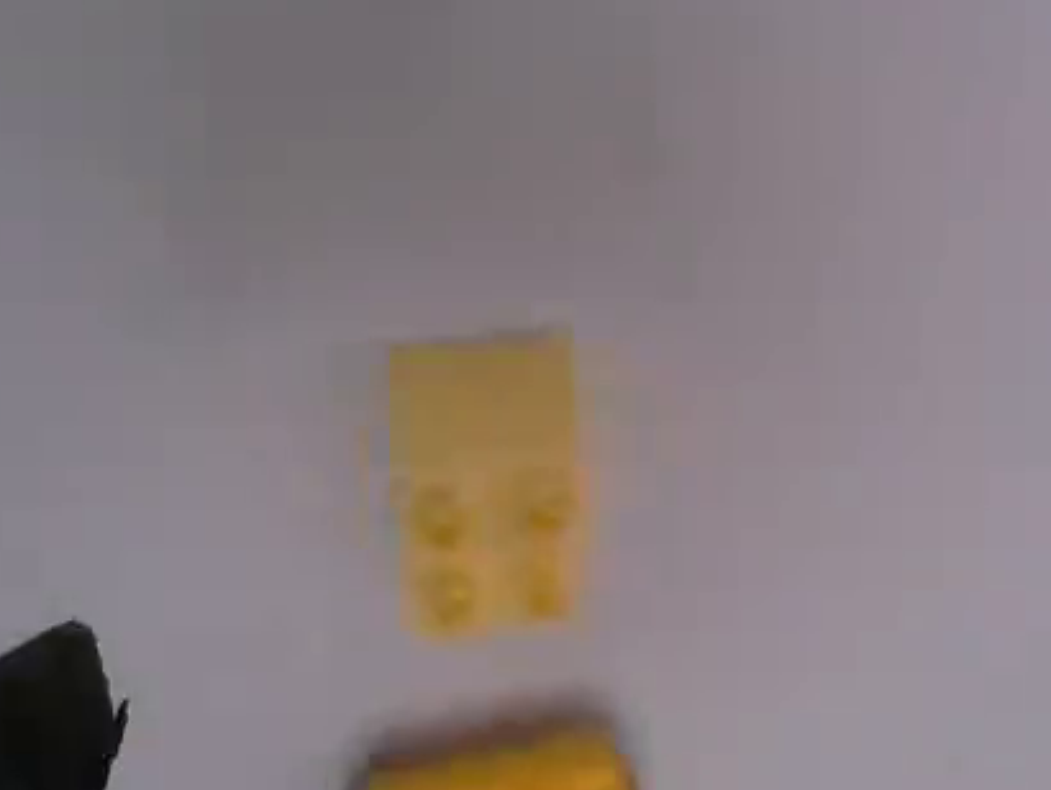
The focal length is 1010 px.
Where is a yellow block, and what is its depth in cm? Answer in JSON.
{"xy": [485, 486], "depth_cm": 16.7}
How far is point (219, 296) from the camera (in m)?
0.17
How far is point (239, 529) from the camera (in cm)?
18.1
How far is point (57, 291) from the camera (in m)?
0.16
